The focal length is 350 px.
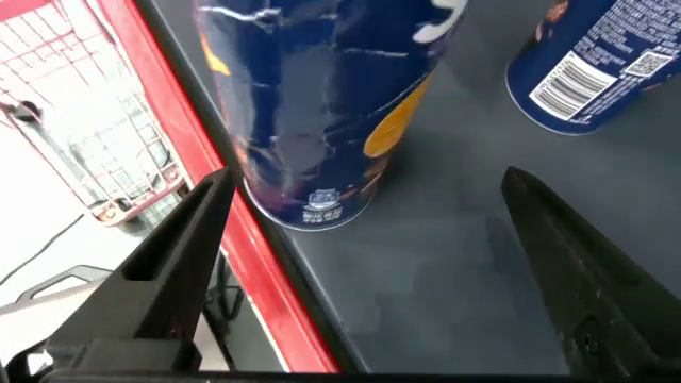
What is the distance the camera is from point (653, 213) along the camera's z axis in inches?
7.39

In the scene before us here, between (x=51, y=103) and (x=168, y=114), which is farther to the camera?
(x=51, y=103)

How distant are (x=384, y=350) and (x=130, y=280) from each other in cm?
10.4

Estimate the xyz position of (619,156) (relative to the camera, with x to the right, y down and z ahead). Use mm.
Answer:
(161, -19, 198)

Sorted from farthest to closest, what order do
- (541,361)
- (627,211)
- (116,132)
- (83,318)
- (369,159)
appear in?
(116,132)
(627,211)
(541,361)
(369,159)
(83,318)

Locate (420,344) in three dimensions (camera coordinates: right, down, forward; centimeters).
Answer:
(3.5, 6.5, 14.8)

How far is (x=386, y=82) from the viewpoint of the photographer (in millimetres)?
76

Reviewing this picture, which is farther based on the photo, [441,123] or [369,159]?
[441,123]

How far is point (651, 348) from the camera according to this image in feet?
0.206

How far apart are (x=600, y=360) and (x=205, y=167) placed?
17.5 cm

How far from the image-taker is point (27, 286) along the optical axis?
3.418 feet

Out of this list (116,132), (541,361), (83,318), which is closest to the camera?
(83,318)

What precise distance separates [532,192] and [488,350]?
8.4 centimetres

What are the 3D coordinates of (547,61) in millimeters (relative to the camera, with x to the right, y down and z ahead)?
(106, -66, 176)

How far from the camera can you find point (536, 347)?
0.154m

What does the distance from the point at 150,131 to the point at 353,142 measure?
4.174ft

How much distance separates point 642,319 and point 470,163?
124 mm

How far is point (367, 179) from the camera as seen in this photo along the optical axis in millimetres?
127

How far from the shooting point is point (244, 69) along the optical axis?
0.071 meters

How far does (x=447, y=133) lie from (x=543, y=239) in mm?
102

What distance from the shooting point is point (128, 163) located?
3.772ft

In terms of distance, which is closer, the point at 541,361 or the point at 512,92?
the point at 541,361

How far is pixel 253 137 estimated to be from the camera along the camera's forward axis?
3.85 inches
